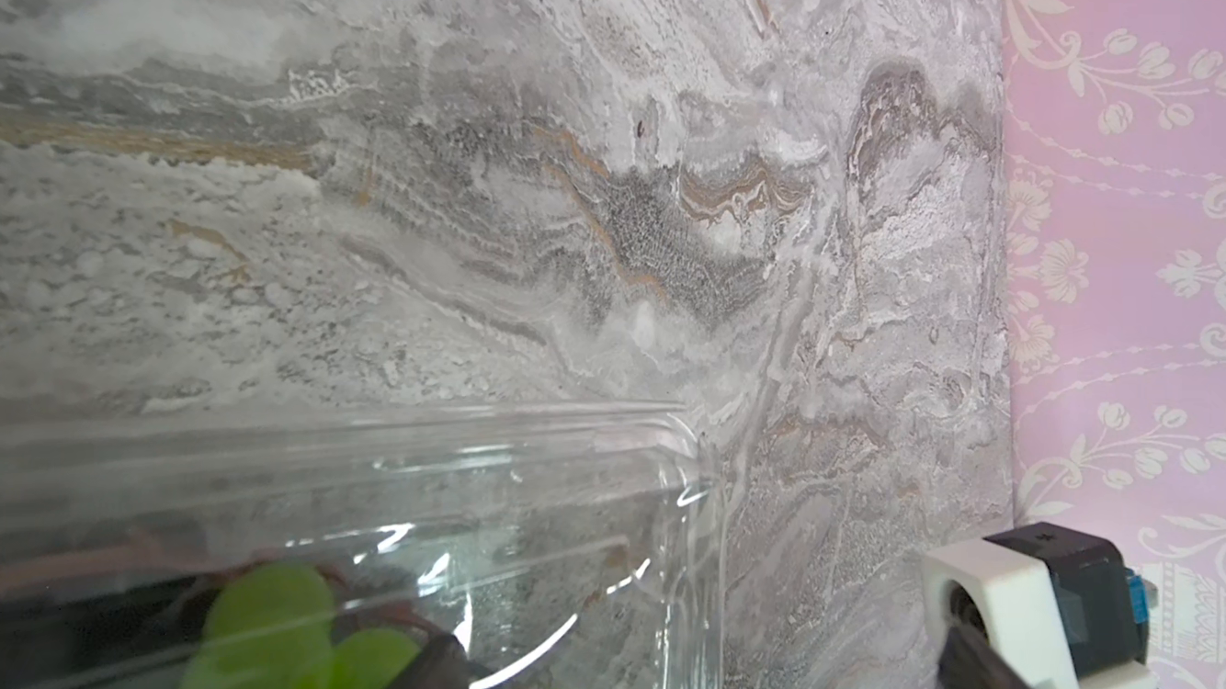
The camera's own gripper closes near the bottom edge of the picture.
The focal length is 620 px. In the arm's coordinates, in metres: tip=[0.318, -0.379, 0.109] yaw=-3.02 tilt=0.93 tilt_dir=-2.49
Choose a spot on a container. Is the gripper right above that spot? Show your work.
Container: pixel (40, 561)
Going straight down, the gripper lands at: (422, 507)
Offset right in the picture ≈ -0.067 m
Offset up in the picture ≈ 0.008 m, after correcting for the viewing angle (in raw pixels, the point is below the landing spot)
Picture right, in the arm's axes = (cos(yaw), sin(yaw)) = (cos(-3.02), sin(-3.02)) = (-0.993, -0.121)
Picture up, in the arm's axes = (-sin(yaw), cos(yaw)) = (0.121, -0.993)
Move = offset right · picture right + offset up · picture up = -0.067 · (-0.993, -0.121) + 0.008 · (0.121, -0.993) = (0.067, 0.000) m
New position = tip + move = (0.318, -0.379) + (0.067, 0.000) = (0.385, -0.379) m
Distance to move = √(0.067² + 0.000²) = 0.067 m
Lined up (within 0.02 m)? 0.067 ≥ 0.02, so no
